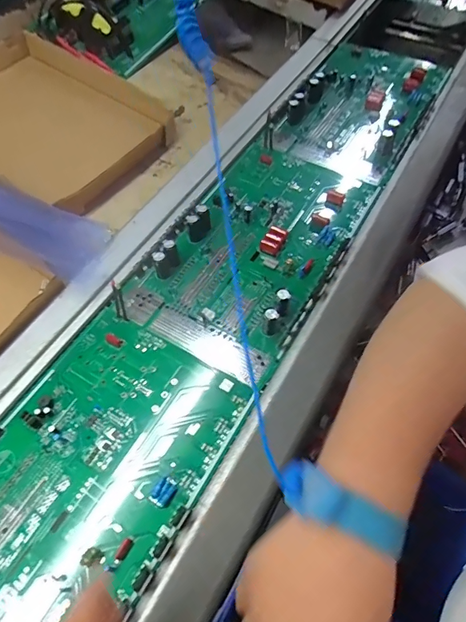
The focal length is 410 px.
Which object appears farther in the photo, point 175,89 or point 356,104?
point 175,89

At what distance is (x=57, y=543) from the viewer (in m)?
0.316

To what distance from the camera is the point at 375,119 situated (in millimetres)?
587

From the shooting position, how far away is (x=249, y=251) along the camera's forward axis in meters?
0.461

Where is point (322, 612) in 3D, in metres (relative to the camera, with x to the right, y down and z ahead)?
(0.044, 0.150, 0.204)

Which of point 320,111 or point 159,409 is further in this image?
point 320,111

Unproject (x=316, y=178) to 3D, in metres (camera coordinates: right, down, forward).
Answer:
(0.107, -0.171, 0.528)

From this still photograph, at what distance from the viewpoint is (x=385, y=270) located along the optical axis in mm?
453

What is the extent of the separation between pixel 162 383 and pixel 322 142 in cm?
39.8

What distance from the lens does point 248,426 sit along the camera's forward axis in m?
0.354

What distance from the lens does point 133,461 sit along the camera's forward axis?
347mm

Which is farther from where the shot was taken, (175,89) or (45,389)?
(175,89)

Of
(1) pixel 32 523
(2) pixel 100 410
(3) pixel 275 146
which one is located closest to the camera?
(1) pixel 32 523

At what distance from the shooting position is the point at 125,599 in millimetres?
295

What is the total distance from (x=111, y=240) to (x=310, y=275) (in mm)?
224

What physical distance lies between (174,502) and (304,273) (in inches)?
10.00

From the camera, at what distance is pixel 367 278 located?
432mm

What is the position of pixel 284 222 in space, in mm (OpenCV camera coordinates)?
(61, -105, 485)

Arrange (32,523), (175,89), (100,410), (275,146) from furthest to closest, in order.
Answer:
(175,89), (275,146), (100,410), (32,523)

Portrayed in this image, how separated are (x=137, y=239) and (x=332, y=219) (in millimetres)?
225

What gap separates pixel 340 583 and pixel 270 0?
3.098ft

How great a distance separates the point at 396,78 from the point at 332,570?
0.683m

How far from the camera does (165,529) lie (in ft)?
1.038
